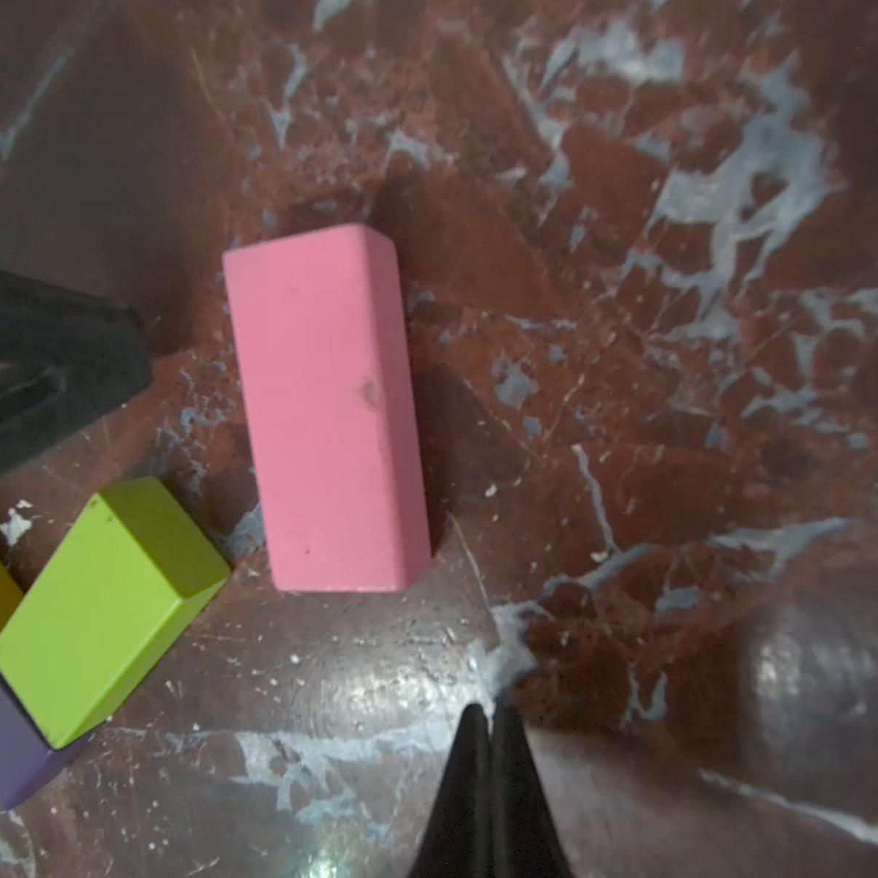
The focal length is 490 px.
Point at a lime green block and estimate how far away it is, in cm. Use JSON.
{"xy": [133, 571], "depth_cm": 10.7}
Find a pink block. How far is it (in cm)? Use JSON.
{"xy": [314, 287], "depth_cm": 8.6}
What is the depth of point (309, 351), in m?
0.088
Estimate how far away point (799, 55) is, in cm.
7.6
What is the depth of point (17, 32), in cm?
11.3
